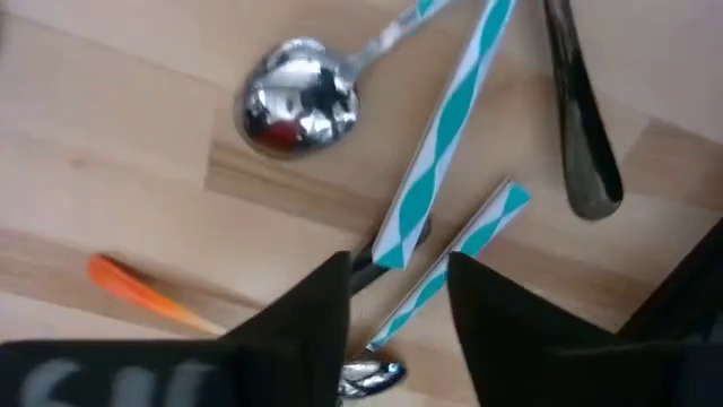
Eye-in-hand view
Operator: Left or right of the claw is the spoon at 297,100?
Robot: left
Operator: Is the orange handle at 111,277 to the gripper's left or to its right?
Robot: left
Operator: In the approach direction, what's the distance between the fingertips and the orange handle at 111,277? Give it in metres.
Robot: around 0.045 metres
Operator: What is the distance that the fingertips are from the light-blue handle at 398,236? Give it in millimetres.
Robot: around 39 millimetres
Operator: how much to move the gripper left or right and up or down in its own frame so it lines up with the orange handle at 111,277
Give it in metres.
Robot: 0.126 metres left, 0.032 metres down
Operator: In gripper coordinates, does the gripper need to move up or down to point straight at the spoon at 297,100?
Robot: up
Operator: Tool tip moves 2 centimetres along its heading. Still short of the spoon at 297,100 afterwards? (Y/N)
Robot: Y
